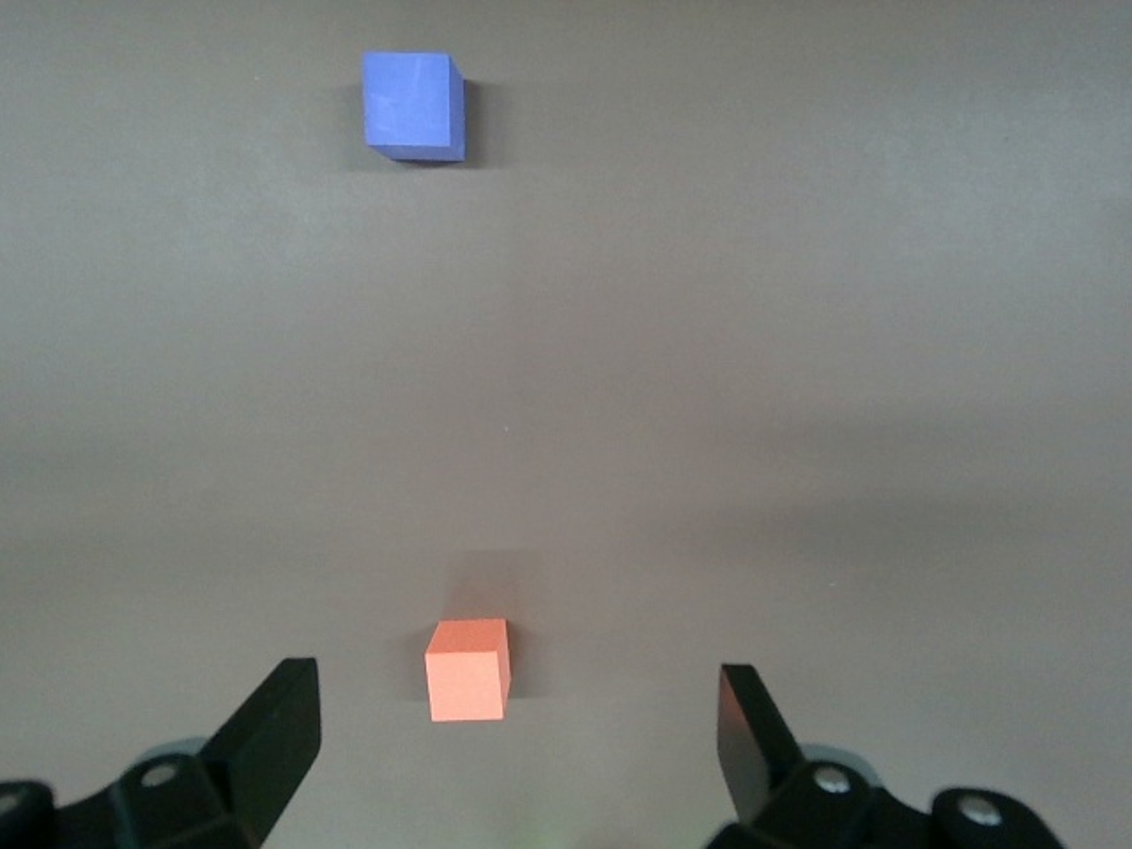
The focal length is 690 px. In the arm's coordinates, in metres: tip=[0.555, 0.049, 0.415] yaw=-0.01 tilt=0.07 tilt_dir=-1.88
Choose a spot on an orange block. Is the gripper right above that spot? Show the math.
Orange block: pixel (469, 669)
Going straight down, the gripper lands at: (563, 405)
Offset right in the picture ≈ -0.080 m
Offset up in the picture ≈ -0.213 m
Picture right, in the arm's axes = (cos(yaw), sin(yaw)) = (cos(-0.01), sin(-0.01)) = (1.000, -0.010)
Picture up, in the arm's axes = (-sin(yaw), cos(yaw)) = (0.010, 1.000)
Move = offset right × picture right + offset up × picture up = -0.080 × (1.000, -0.010) + (-0.213) × (0.010, 1.000) = (-0.082, -0.212) m
Goal = tip + move = (0.555, 0.049) + (-0.082, -0.212) = (0.473, -0.163) m
Distance to move = √((-0.082)² + (-0.212)²) = 0.227 m
Lined up (within 0.02 m)? 0.227 ≥ 0.02, so no
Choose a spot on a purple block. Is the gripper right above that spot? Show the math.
Purple block: pixel (416, 107)
Going straight down, the gripper lands at: (563, 405)
Offset right in the picture ≈ -0.097 m
Offset up in the picture ≈ 0.220 m
Picture right, in the arm's axes = (cos(yaw), sin(yaw)) = (cos(-0.01), sin(-0.01)) = (1.000, -0.010)
Picture up, in the arm's axes = (-sin(yaw), cos(yaw)) = (0.010, 1.000)
Move = offset right × picture right + offset up × picture up = -0.097 × (1.000, -0.010) + 0.220 × (0.010, 1.000) = (-0.095, 0.221) m
Goal = tip + move = (0.555, 0.049) + (-0.095, 0.221) = (0.460, 0.270) m
Distance to move = √((-0.095)² + 0.221²) = 0.241 m
Lined up (within 0.02 m)? 0.241 ≥ 0.02, so no
